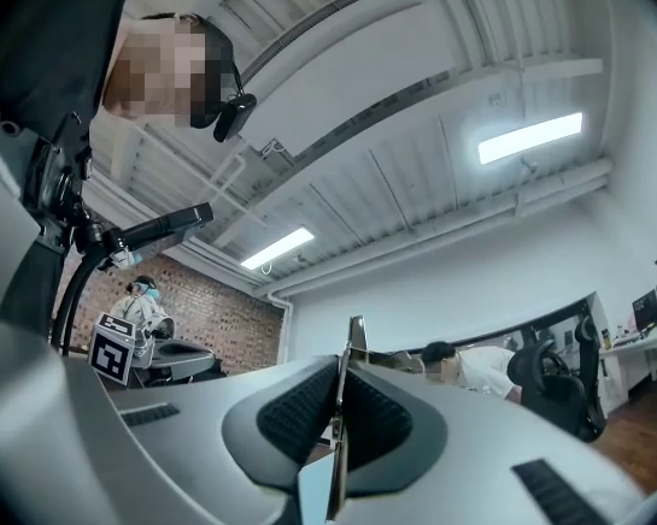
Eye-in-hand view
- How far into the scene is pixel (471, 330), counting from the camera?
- I'd estimate 1.59 m.
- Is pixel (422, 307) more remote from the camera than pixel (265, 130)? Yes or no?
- Yes.
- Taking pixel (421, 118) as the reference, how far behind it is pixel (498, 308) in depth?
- Roughly 0.49 m.
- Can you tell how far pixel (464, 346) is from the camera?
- Roughly 1.58 m from the viewpoint.
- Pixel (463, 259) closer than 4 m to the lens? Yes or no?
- Yes.
